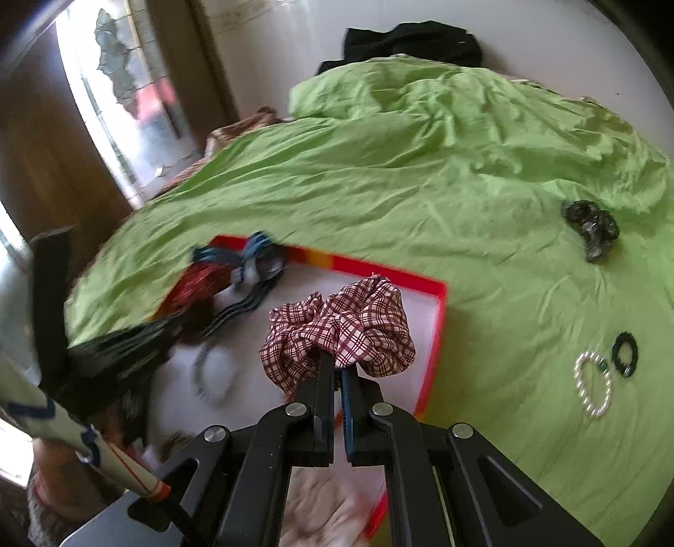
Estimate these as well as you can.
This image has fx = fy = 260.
Distance from camera: which is greater, the spot at (279, 297) or the spot at (453, 90)?
the spot at (453, 90)
Could you tell me how far apart the spot at (198, 306) and the spot at (279, 297) really are? No need to be exact. Don't use digits.
three inches
depth from camera for the spot at (238, 168)
No need to be exact. Don't use digits.
seventeen inches
How far is the spot at (133, 291) from where the picture was taken? No need to be exact. Don't use digits.
eleven inches
How far back from the lens is the spot at (204, 130)? No need to be exact. Don't use digits.
thirty-two inches
